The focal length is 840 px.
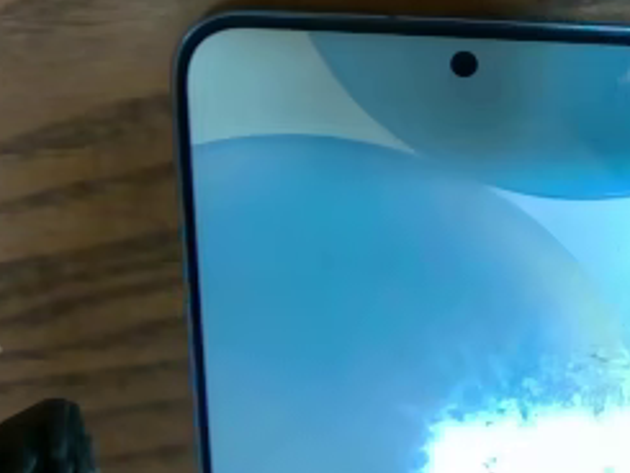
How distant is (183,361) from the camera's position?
0.137m

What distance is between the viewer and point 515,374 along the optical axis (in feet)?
0.388

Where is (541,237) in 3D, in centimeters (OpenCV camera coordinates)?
(3.0, 0.0, 11.0)

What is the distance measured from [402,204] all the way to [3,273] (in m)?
0.063

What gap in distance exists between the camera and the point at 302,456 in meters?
0.130

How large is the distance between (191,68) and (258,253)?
2.6 centimetres

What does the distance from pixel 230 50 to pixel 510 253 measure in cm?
4.5

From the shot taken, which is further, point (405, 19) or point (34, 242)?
point (34, 242)

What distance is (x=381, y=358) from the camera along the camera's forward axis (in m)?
0.121

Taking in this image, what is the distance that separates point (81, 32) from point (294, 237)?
0.133ft

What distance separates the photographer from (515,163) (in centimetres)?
10.7

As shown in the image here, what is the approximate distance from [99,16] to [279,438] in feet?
0.213

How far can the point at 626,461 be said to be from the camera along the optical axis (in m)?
0.120

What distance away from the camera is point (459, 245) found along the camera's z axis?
113mm

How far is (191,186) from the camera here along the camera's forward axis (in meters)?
0.117

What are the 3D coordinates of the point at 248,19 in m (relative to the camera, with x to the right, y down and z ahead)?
(-0.008, -0.028, 0.108)

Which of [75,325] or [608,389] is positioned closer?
[608,389]

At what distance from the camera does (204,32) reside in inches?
4.31

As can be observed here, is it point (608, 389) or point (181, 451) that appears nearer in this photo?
point (608, 389)

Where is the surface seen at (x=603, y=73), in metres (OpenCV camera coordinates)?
(0.036, -0.020, 0.100)

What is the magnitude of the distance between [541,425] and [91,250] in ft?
0.232
